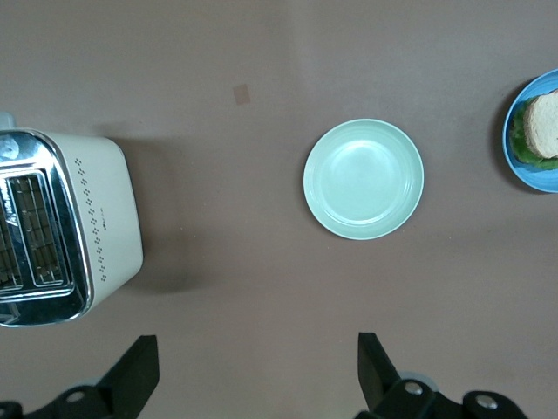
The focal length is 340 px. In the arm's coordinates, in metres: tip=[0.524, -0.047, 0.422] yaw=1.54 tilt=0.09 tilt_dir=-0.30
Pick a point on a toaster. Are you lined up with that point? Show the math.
Toaster: pixel (71, 237)
Going straight down, the gripper lands at: (281, 205)
Error right in the picture ≈ -0.258 m
Error up in the picture ≈ -0.009 m
Picture right, in the arm's axes = (cos(yaw), sin(yaw)) = (cos(1.54), sin(1.54)) = (0.031, 1.000)
Picture up, in the arm's axes = (-sin(yaw), cos(yaw)) = (-1.000, 0.031)
Move = error right · picture right + error up · picture up = -0.258 · (0.031, 1.000) + (-0.009) · (-1.000, 0.031) = (0.001, -0.258) m
New position = tip + move = (0.524, -0.047) + (0.001, -0.258) = (0.525, -0.305) m
Length of the move = √(0.001² + (-0.258)²) = 0.258 m
Lined up (within 0.02 m)? 0.258 ≥ 0.02, so no
